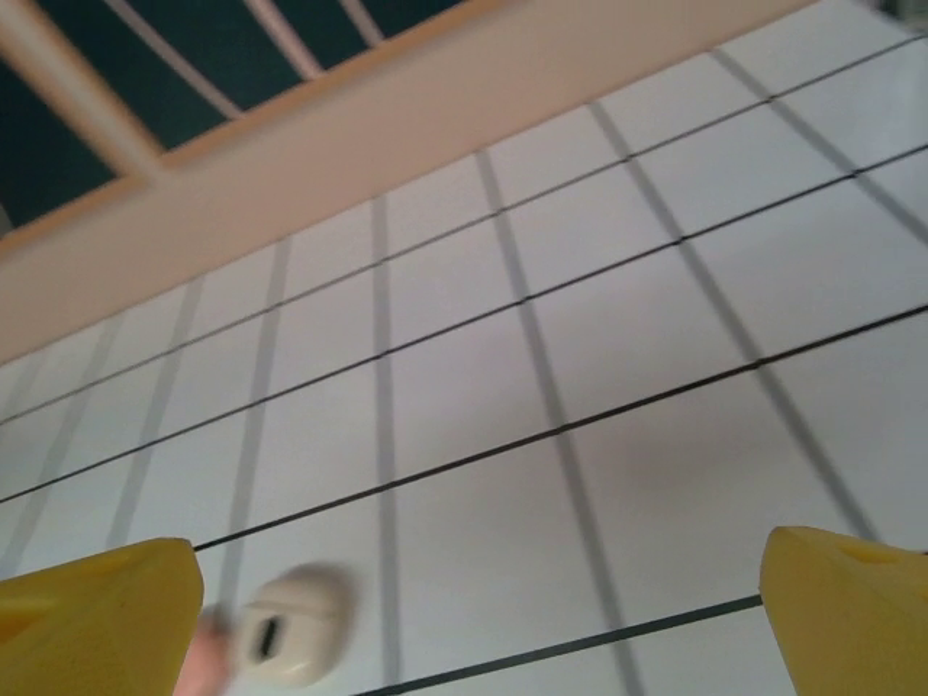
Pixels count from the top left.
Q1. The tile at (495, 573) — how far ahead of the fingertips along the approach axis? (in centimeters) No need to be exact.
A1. 12

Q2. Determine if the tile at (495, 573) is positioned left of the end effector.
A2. no

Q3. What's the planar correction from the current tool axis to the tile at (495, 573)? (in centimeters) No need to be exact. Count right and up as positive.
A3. 1, -13

